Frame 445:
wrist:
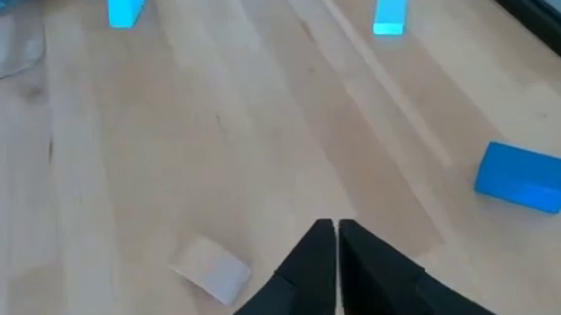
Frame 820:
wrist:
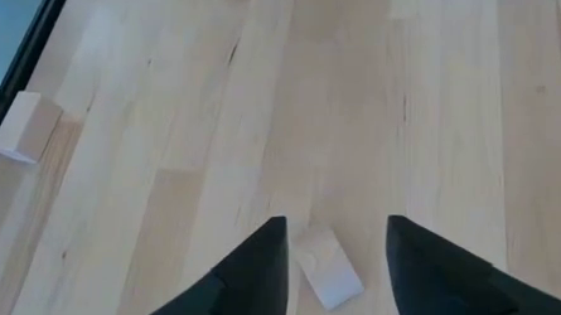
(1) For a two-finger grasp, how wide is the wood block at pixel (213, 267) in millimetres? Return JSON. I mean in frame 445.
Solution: {"answer_mm": 32}
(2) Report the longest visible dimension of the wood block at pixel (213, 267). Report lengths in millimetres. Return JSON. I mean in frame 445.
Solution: {"answer_mm": 55}
